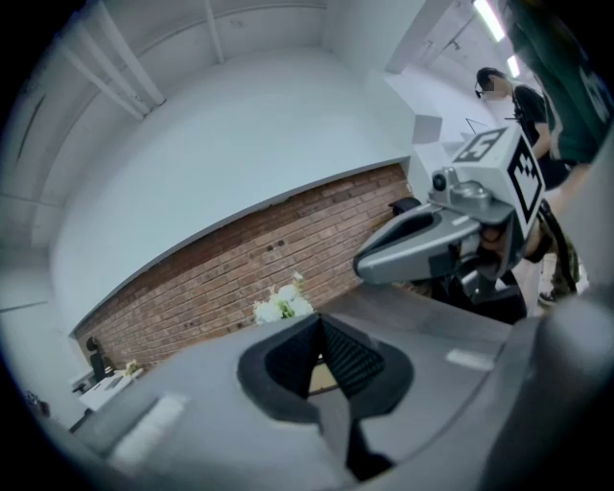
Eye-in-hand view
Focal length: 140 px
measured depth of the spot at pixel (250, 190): 69 centimeters.
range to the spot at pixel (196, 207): 65 centimeters.
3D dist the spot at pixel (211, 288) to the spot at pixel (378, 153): 136 centimeters.
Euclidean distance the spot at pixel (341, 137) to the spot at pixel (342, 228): 58 centimeters.
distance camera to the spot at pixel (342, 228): 90 centimeters.
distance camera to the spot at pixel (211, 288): 77 centimeters.
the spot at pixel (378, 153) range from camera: 80 centimeters.
